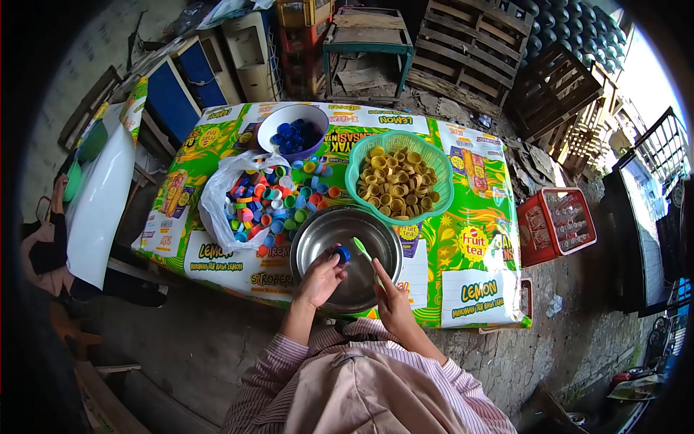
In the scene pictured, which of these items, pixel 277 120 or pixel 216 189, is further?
pixel 277 120

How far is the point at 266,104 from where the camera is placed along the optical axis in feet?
2.308

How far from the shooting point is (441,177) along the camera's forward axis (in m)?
0.548

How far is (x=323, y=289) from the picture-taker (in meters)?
0.382

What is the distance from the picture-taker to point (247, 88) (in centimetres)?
152.2

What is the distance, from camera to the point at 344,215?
52.1cm

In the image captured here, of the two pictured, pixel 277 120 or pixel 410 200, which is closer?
pixel 410 200

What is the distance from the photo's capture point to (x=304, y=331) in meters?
0.356

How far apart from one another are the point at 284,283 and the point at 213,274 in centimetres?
20.5

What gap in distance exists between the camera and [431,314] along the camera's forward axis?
0.480 metres

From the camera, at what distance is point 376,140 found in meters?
0.558

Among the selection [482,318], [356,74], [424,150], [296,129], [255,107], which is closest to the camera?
[482,318]

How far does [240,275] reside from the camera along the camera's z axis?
0.494m

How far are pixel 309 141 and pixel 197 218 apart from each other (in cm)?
41.4

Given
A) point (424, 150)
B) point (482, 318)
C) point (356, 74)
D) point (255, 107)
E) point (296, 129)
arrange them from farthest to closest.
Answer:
point (356, 74) > point (255, 107) > point (296, 129) > point (424, 150) > point (482, 318)

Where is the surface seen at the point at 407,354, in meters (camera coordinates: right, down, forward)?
(0.065, 0.171, 0.262)

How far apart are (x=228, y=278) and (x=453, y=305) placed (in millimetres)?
563

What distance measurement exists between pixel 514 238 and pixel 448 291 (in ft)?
0.957

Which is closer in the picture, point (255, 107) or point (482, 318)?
point (482, 318)

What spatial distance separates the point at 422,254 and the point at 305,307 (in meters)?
0.305

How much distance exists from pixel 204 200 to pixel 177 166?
0.431 meters

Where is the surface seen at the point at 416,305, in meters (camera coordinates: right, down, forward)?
(0.135, 0.180, 0.488)

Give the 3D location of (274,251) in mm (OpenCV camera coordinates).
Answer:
(-209, 57, 518)
